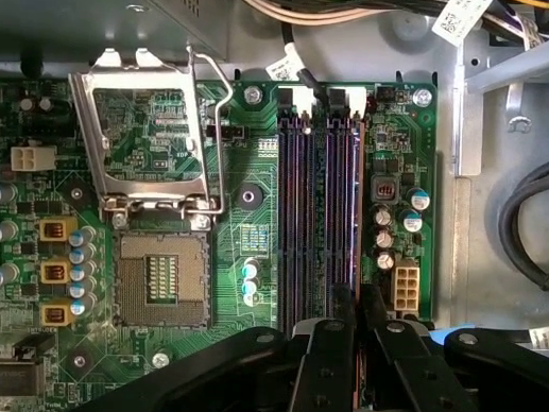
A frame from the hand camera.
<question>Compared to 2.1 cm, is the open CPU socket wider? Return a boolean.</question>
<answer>True</answer>
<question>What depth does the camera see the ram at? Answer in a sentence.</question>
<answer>The camera sees the ram at a depth of 17.0 cm.</answer>
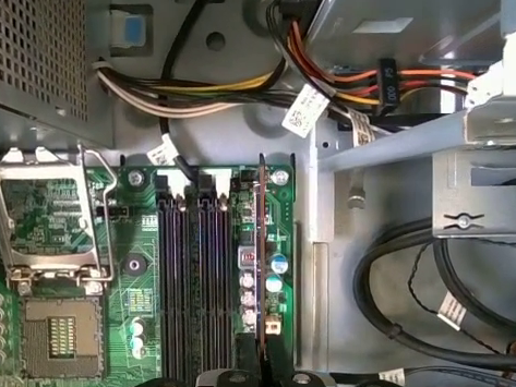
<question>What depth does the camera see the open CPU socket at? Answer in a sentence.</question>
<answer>The camera sees the open CPU socket at a depth of 21.9 cm.</answer>
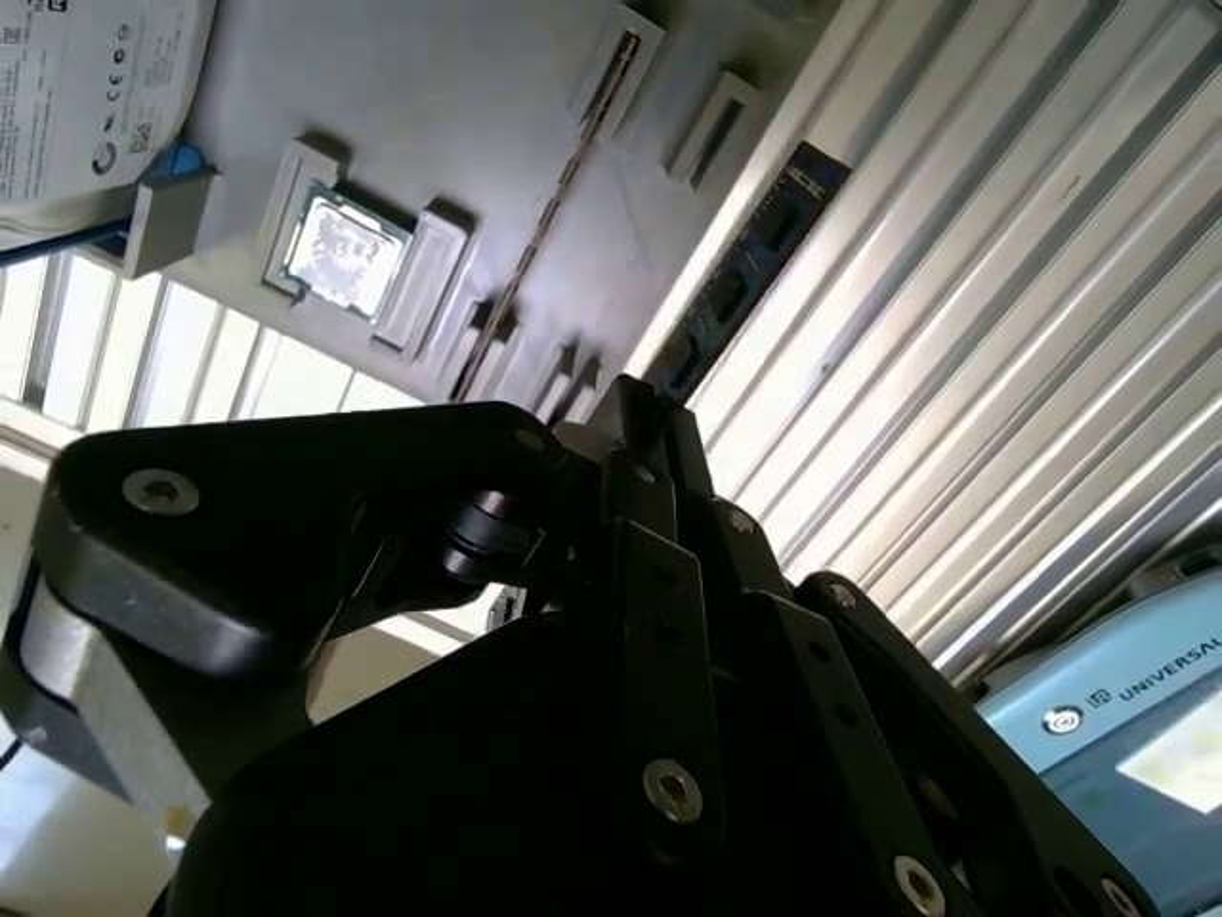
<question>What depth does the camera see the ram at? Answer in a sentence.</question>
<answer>The camera sees the ram at a depth of 13.8 cm.</answer>
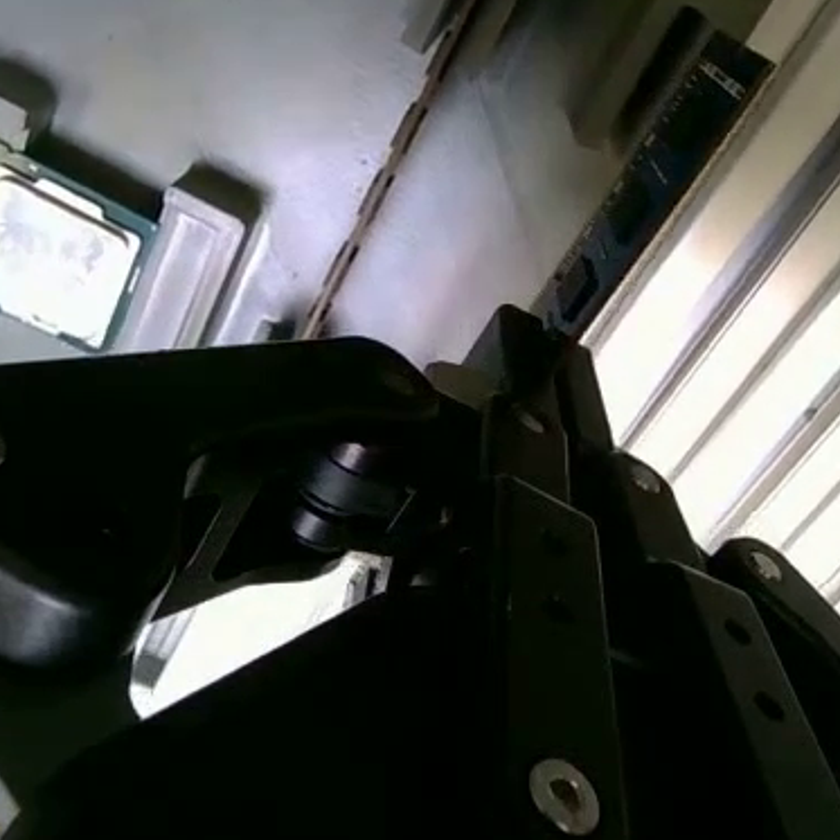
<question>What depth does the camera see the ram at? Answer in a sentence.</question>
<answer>The camera sees the ram at a depth of 13.9 cm.</answer>
